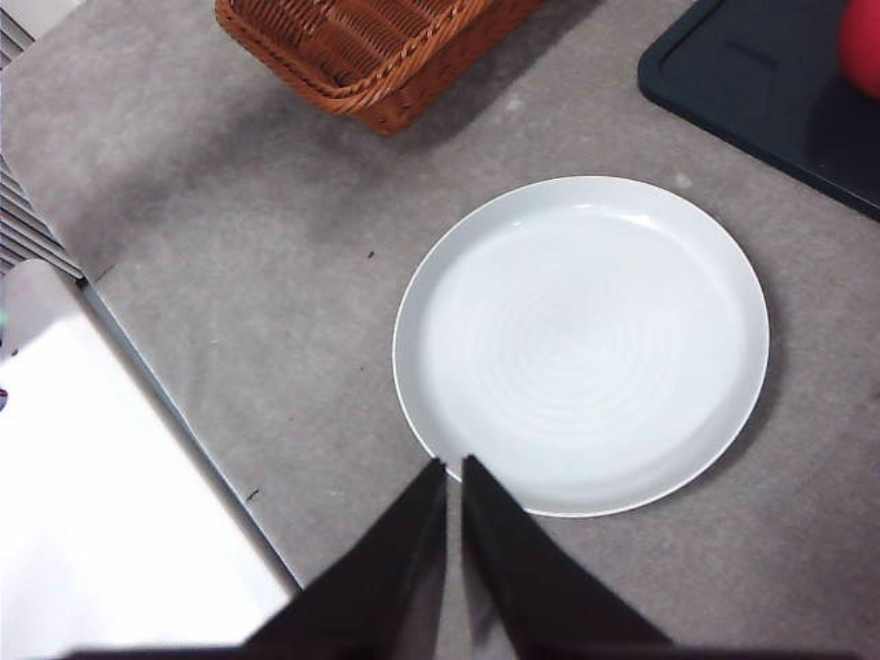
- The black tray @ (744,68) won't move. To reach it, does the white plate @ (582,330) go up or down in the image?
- up
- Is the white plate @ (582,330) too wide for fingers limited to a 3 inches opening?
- yep
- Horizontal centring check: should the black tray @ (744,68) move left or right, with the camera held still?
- left
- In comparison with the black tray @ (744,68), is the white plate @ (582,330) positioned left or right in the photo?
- left
